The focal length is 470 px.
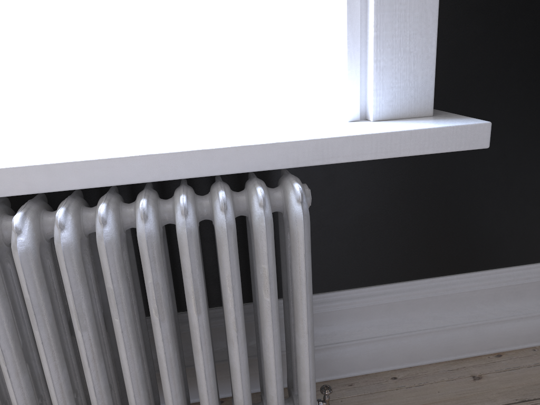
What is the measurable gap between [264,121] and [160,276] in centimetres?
59

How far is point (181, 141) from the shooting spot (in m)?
1.17

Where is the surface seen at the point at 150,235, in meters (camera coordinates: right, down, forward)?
(-0.26, 0.05, 1.02)

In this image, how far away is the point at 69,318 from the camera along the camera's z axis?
4.08 ft

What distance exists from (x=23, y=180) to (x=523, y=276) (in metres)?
1.61

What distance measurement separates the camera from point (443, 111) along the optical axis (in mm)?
1371

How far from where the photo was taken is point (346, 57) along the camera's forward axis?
1.24 meters

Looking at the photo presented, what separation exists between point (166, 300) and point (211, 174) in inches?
12.4

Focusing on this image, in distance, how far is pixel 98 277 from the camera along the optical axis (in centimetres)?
123

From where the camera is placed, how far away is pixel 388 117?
1.28m

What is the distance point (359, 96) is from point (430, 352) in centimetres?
97

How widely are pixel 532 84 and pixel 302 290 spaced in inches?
39.7

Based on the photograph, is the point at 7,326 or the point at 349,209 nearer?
the point at 7,326

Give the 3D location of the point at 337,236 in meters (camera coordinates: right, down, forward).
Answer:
(0.22, 0.08, 1.52)

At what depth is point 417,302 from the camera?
5.35 ft

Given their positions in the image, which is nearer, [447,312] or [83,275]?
[83,275]

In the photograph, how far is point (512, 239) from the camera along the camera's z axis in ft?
5.38

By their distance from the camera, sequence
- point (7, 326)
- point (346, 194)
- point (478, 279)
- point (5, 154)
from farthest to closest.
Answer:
point (478, 279)
point (346, 194)
point (5, 154)
point (7, 326)

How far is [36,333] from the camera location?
1.05m

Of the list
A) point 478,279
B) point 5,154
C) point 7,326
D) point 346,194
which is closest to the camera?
point 7,326

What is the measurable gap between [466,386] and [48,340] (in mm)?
1312

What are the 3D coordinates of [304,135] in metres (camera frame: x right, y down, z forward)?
(0.08, -0.19, 1.15)

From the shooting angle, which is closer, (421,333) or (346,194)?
(346,194)
